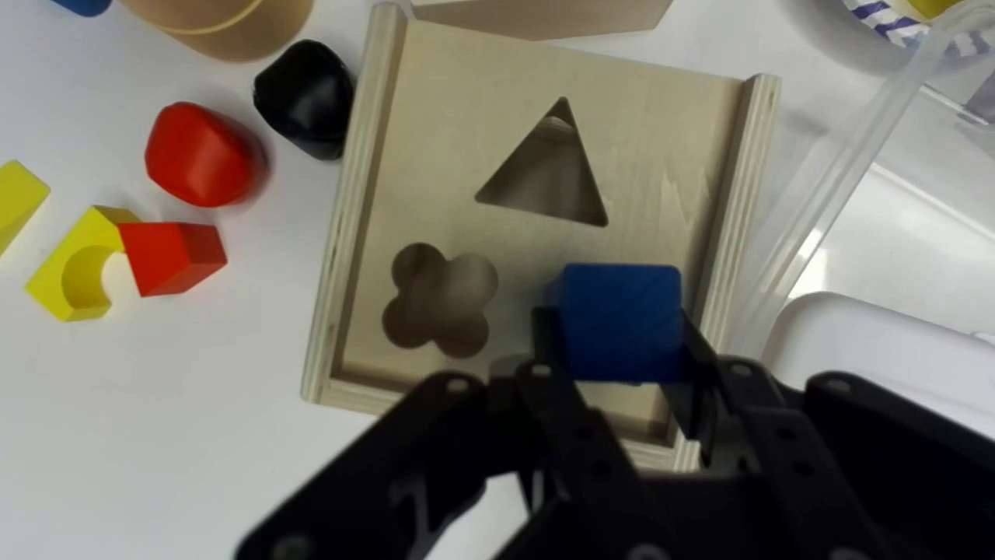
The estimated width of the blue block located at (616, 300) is 1.3 in.
